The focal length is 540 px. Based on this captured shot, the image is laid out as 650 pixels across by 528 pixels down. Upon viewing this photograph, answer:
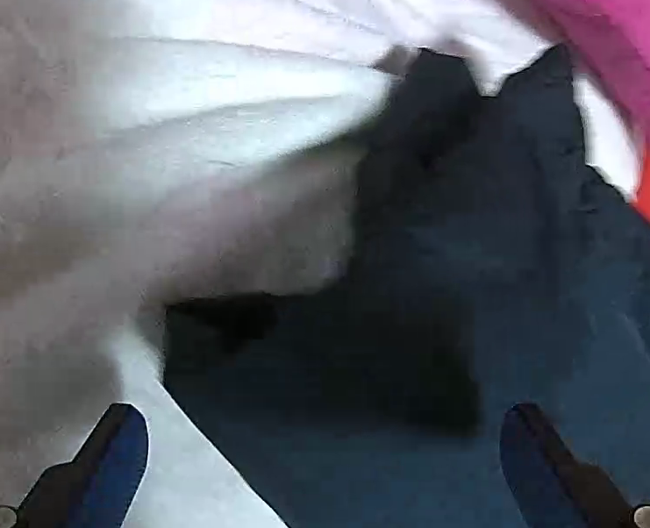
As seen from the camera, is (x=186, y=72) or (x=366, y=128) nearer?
(x=186, y=72)

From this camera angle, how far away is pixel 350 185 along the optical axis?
0.663 ft

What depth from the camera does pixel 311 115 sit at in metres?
0.20

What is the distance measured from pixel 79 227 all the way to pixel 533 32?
34.2cm

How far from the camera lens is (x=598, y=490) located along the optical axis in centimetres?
7.9

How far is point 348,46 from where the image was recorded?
23.1 cm

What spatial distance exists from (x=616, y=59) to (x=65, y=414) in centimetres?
37.4

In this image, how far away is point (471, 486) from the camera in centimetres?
13.1

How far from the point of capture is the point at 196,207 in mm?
147

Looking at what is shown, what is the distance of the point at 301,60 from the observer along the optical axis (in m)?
0.20

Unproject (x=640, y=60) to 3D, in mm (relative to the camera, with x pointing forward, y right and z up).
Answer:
(299, 212, 136)

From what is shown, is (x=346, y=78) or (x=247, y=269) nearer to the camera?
(x=247, y=269)

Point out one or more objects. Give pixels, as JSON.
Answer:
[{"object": "navy garment", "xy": [460, 297]}]

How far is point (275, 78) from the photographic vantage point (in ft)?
0.62

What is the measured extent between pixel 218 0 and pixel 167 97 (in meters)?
0.06

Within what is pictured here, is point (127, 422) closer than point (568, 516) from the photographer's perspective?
No

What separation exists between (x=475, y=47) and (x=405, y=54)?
92mm

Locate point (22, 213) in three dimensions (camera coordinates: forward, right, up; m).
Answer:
(0.113, -0.071, 0.012)
